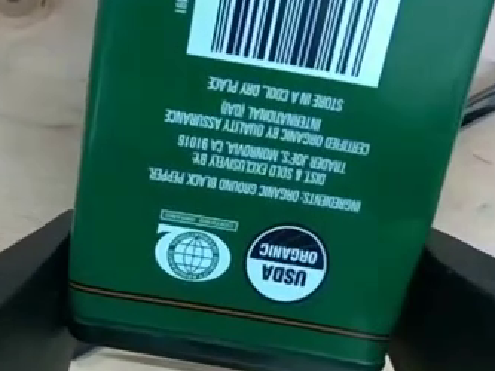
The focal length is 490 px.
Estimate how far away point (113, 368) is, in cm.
12.3
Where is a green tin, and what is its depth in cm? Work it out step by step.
Position in the image: (295, 8)
Edges: (90, 92), (454, 140)
Size in the image = sqrt((454 - 90)**2 + (140 - 92)**2) = 367 px
True size ~ 5.7 cm
Depth = focal length * true size / size in the image = 490 * 5.7 / 367 = 7.6 cm
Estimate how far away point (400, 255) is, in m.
0.078
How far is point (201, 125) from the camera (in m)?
0.075
